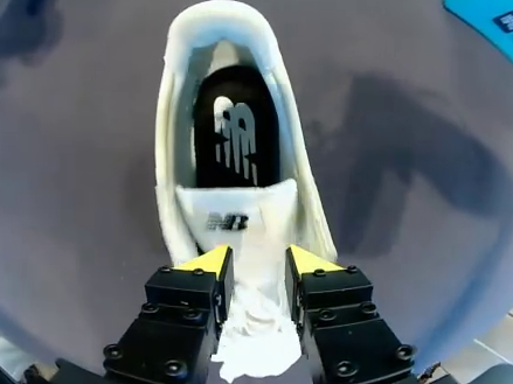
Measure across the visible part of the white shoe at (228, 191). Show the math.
Real size: about 7.6 cm
Edges: (159, 210), (310, 169)
Size in pixels = sqrt((310 - 159)^2 + (210 - 169)^2) = 156 px
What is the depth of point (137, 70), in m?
0.187
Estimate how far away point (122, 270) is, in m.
0.192
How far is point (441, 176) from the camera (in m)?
0.235
